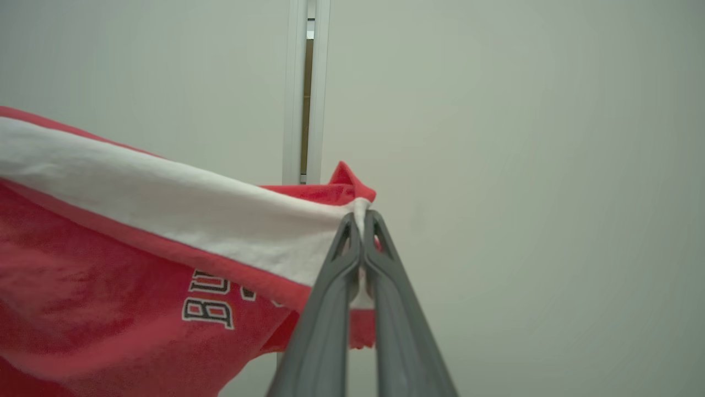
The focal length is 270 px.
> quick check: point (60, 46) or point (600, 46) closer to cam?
point (600, 46)
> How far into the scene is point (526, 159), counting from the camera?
~55 cm
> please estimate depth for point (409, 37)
~56 cm
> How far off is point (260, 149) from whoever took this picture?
~60 cm
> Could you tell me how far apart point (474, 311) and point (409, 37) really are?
~59 cm
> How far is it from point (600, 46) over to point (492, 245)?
~45 cm
